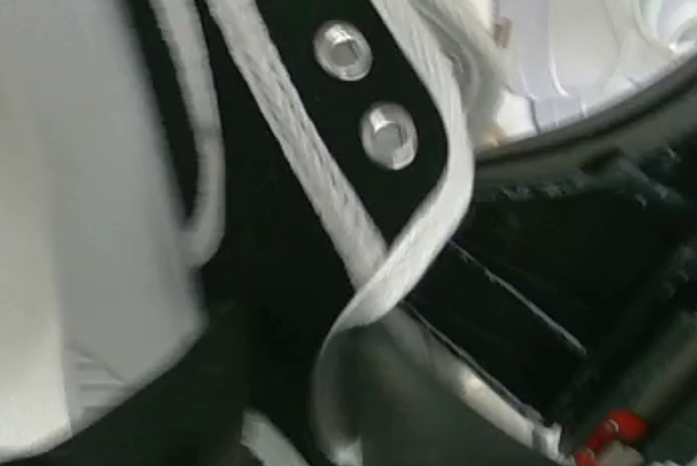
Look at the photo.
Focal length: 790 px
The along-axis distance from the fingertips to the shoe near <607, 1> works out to 0.34 metres.
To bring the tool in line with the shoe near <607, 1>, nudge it right.
